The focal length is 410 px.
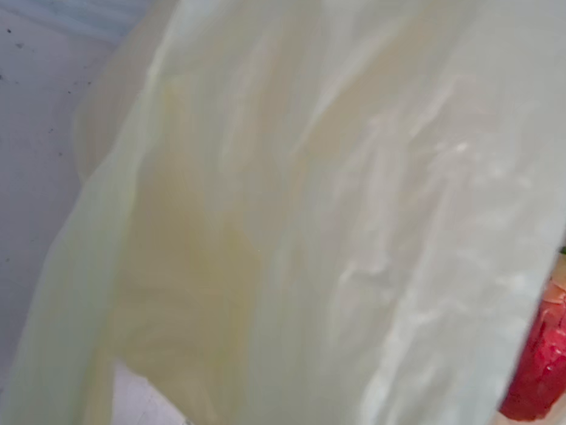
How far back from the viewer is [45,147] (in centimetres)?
15.3

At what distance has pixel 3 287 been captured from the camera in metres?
0.149

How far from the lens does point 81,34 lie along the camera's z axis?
6.14 inches

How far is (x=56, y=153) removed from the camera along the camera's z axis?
0.153 metres

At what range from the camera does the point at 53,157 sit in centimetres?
15.3
